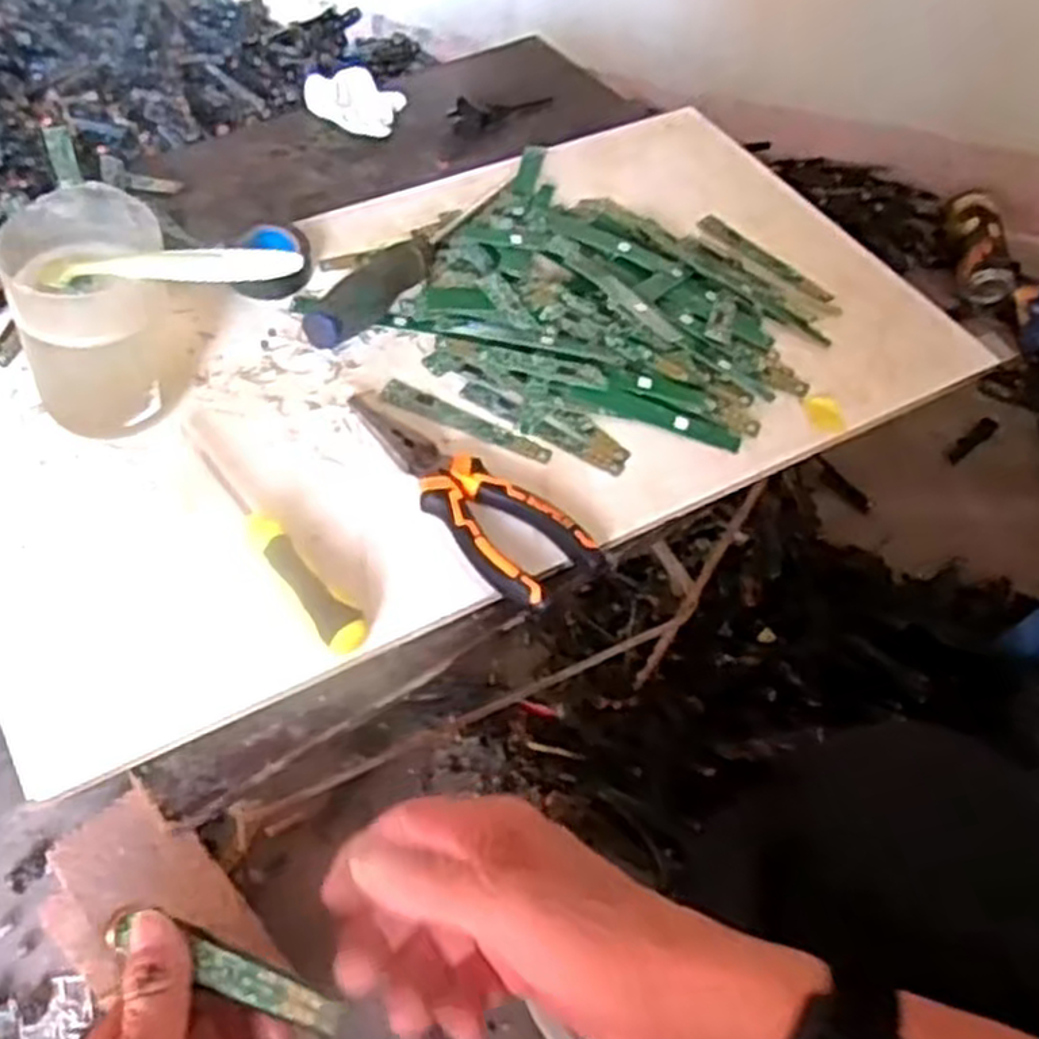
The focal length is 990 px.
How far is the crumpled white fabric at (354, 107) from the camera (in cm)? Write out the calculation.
Edges: (307, 76), (395, 120)
True span across the view ≈ 7.1 cm
Span in the image = √((395 − 307)² + (120 − 76)²) = 98 px
Distance = focal length × true span / span in the image = 990 × 7.1 / 98 = 71.7 cm
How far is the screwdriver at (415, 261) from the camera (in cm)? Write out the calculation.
Edges: (303, 333), (511, 183)
True span across the view ≈ 15.6 cm
Span in the image = √((511 − 303)² + (333 − 183)²) = 256 px
Distance = focal length × true span / span in the image = 990 × 15.6 / 256 = 60.3 cm
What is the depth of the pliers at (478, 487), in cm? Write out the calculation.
Edges: (351, 400), (547, 596)
True span across the view ≈ 14.3 cm
Span in the image = √((547 − 351)² + (596 − 400)²) = 277 px
Distance = focal length × true span / span in the image = 990 × 14.3 / 277 = 51.1 cm
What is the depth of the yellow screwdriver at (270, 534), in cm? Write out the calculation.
Edges: (192, 441), (356, 651)
True span across the view ≈ 13.0 cm
Span in the image = √((356 − 192)² + (651 − 441)²) = 266 px
Distance = focal length × true span / span in the image = 990 × 13.0 / 266 = 48.4 cm
